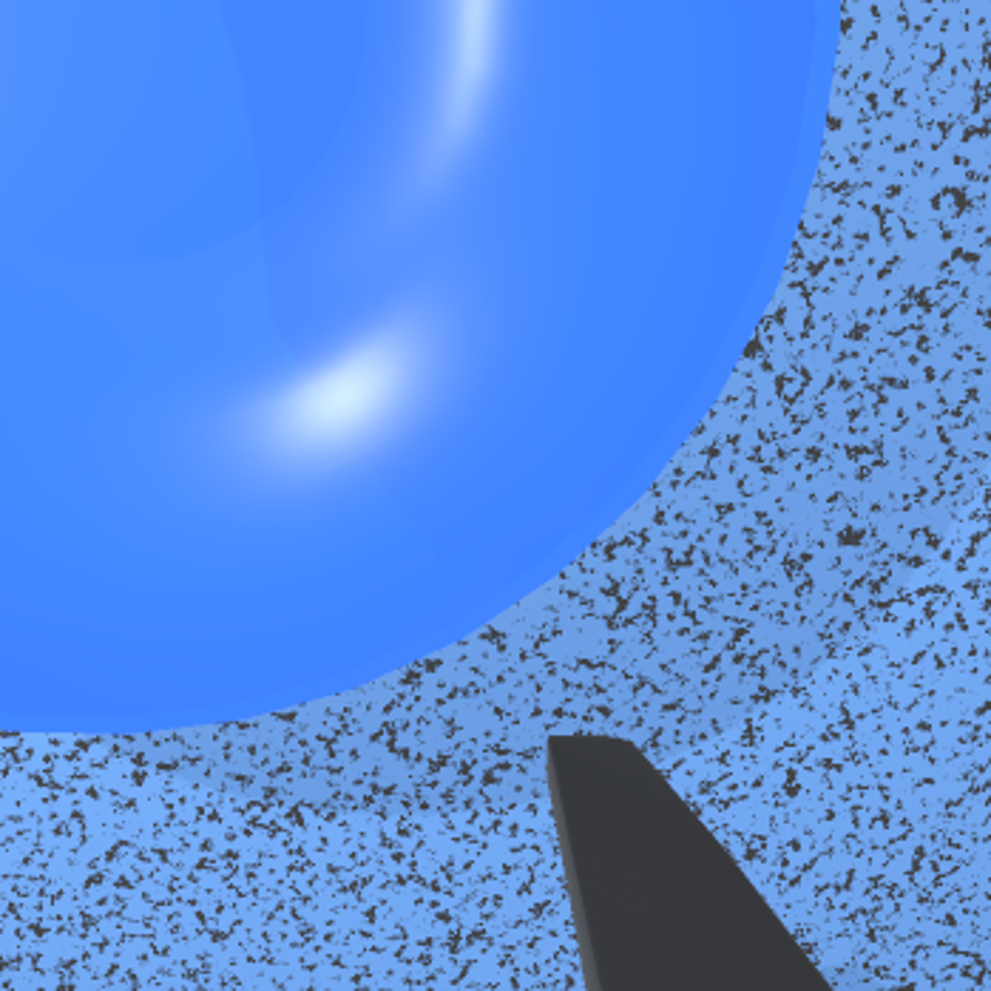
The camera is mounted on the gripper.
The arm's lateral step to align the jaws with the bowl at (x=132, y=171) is 2.4cm to the left.
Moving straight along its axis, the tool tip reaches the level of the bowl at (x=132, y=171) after 11.7cm.
